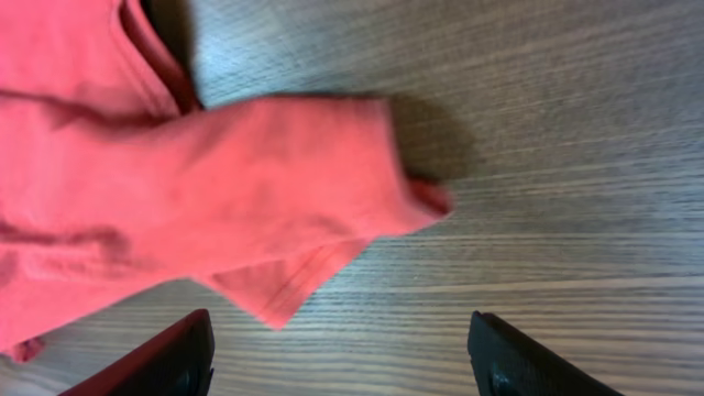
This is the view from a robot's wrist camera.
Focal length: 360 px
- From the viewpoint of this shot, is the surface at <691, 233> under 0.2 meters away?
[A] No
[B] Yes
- [B]
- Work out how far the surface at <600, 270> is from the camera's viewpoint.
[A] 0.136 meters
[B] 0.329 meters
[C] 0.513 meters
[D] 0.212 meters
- [A]
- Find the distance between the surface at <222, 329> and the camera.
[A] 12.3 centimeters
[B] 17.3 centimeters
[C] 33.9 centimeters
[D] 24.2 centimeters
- [D]
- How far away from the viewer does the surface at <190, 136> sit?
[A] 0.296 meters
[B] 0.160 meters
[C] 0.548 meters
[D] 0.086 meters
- [B]
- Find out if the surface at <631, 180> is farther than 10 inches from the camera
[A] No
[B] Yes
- [A]
